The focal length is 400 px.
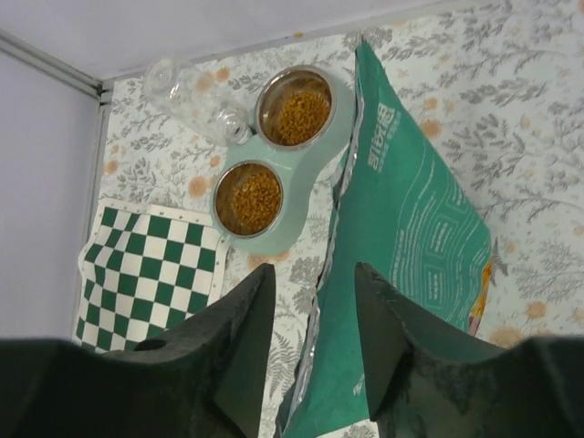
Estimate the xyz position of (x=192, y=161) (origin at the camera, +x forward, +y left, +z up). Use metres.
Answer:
(0.722, 0.177, 0.102)

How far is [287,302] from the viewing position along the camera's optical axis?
59.4cm

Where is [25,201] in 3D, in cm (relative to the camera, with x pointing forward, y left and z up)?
(77.6, 50.6, 3.4)

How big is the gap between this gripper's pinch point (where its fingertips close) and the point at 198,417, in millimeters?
92

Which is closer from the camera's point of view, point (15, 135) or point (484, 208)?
point (484, 208)

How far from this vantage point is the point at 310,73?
1.936ft

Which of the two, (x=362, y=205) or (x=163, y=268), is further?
(x=163, y=268)

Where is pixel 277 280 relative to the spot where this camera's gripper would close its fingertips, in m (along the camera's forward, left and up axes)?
(0.459, 0.030, -0.074)

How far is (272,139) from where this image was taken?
0.609m

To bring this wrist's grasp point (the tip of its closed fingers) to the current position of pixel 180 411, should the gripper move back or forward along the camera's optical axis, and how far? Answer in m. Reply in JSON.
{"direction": "back", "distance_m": 0.093}

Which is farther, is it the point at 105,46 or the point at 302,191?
the point at 105,46

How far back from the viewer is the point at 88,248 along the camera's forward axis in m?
0.783

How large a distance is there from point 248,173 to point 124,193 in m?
0.304

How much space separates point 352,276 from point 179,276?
0.533 metres

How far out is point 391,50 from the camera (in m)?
0.593

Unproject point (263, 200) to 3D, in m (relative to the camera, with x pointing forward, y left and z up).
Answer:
(0.609, 0.043, 0.029)

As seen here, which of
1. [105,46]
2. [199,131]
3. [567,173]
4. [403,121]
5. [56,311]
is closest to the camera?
[403,121]

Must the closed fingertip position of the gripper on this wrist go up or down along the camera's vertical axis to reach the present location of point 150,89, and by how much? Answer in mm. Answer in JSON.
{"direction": "up", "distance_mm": 172}

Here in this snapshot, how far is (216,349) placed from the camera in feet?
0.246

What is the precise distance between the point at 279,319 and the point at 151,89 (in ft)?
1.174

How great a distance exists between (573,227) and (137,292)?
26.51 inches

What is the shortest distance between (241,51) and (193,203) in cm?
28.8

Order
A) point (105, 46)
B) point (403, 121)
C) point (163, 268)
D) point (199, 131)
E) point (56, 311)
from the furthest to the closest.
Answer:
point (56, 311) → point (105, 46) → point (163, 268) → point (199, 131) → point (403, 121)

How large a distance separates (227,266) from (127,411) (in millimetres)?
615

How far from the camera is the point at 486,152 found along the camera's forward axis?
50.8 cm

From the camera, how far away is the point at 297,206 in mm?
587

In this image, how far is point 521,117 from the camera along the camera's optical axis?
49.7cm
